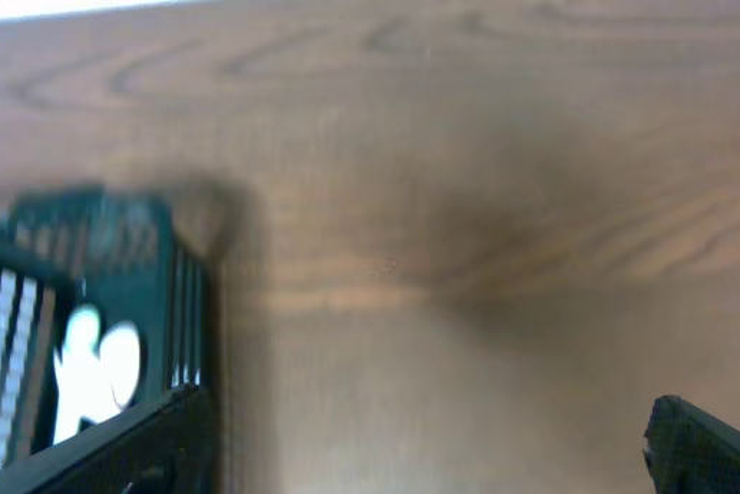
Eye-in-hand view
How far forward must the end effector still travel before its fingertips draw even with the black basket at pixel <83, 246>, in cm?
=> The remaining forward travel before the fingers are even with the black basket at pixel <83, 246> is 20.9 cm.
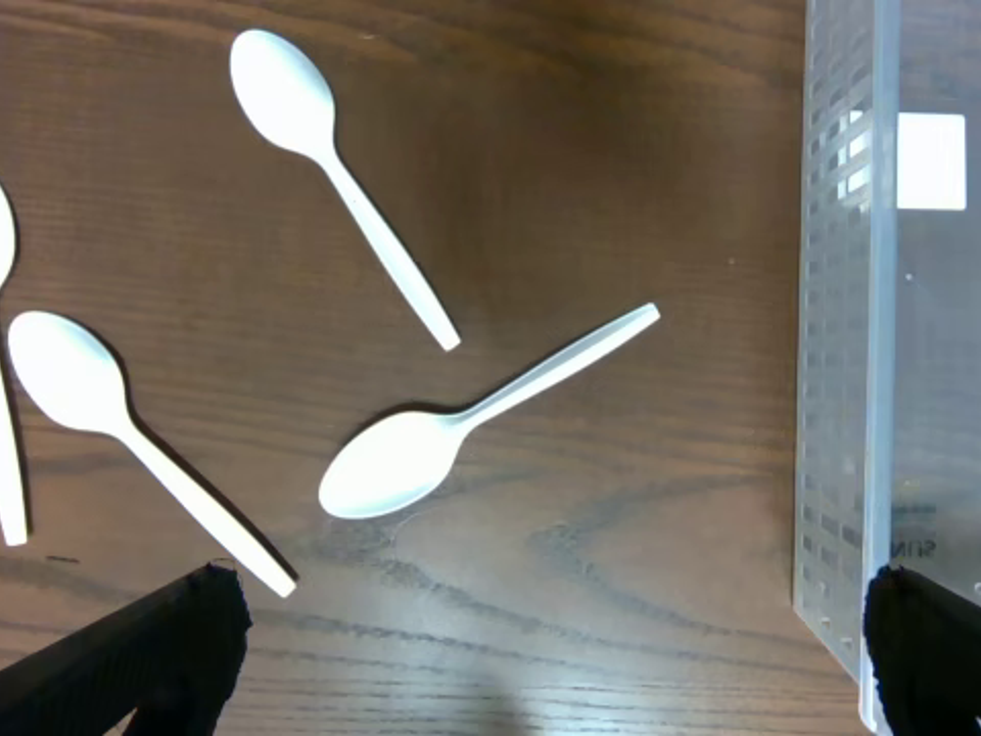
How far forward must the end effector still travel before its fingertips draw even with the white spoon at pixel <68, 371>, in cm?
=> The remaining forward travel before the fingers are even with the white spoon at pixel <68, 371> is 18.6 cm.
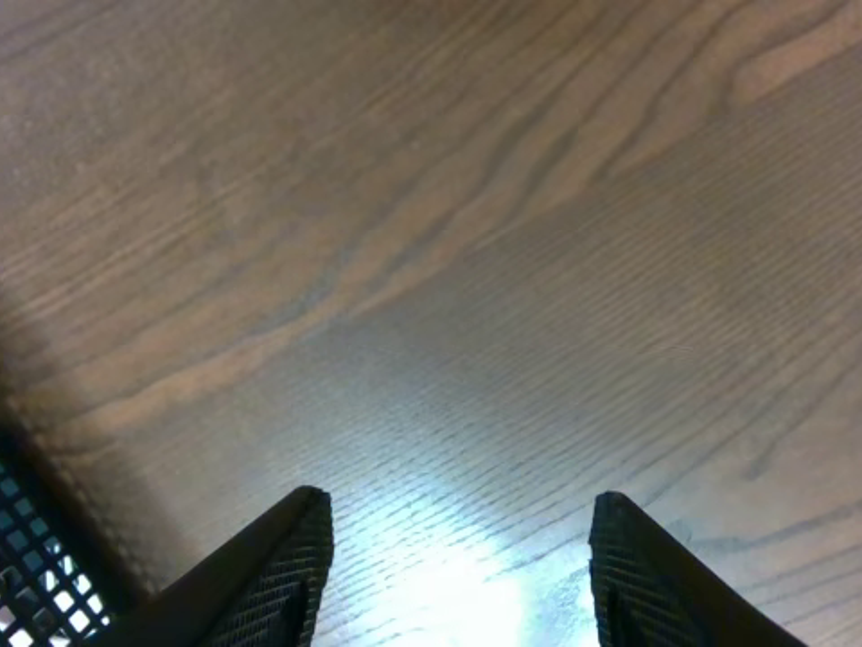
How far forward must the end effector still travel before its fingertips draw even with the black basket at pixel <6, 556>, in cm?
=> The remaining forward travel before the fingers are even with the black basket at pixel <6, 556> is 12.3 cm.
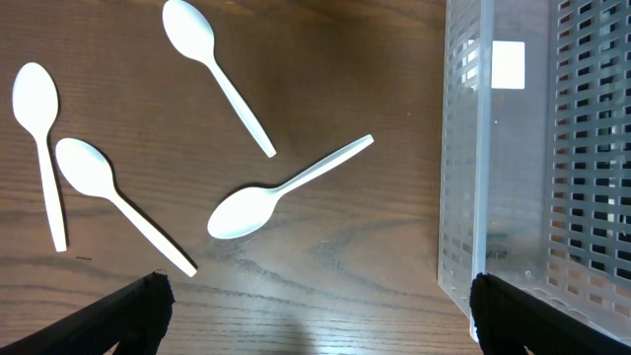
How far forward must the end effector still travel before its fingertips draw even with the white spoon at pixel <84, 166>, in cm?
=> The remaining forward travel before the fingers are even with the white spoon at pixel <84, 166> is 18.8 cm.
